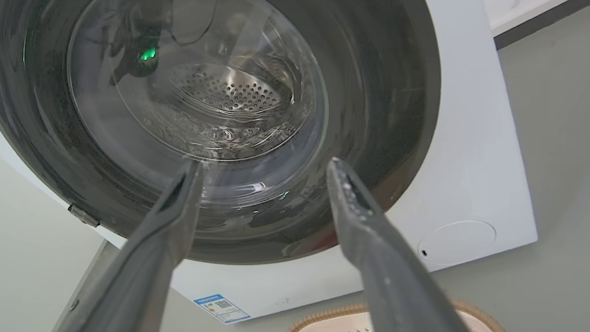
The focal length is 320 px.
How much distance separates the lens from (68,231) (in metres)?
1.139

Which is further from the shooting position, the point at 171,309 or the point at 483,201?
the point at 171,309

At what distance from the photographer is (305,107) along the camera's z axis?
15.09 inches

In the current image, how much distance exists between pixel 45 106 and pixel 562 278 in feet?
2.404

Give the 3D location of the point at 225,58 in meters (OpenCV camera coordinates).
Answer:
(-0.084, -0.129, 0.368)

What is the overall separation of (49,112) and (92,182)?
10.8 cm

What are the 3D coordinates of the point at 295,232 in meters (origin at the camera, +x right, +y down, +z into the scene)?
(-0.002, 0.090, 0.436)

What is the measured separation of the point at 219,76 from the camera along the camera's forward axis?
385 millimetres

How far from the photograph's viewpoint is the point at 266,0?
26.9 centimetres

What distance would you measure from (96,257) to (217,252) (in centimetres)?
104.2

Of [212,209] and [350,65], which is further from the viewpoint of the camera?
[212,209]

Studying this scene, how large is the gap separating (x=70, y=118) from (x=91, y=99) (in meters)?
0.034

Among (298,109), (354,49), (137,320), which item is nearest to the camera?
(137,320)

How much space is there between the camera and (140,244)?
0.078 m

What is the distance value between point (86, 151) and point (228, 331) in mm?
550

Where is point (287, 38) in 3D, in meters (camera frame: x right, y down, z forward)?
(-0.008, -0.131, 0.322)

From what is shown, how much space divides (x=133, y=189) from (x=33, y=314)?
3.270ft

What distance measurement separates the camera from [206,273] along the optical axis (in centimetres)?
57.4

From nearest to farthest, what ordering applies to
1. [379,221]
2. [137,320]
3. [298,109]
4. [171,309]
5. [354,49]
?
[137,320]
[379,221]
[354,49]
[298,109]
[171,309]

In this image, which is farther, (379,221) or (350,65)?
(350,65)

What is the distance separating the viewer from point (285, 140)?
42.7 cm

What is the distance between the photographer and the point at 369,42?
275 millimetres

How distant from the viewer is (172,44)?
0.349m
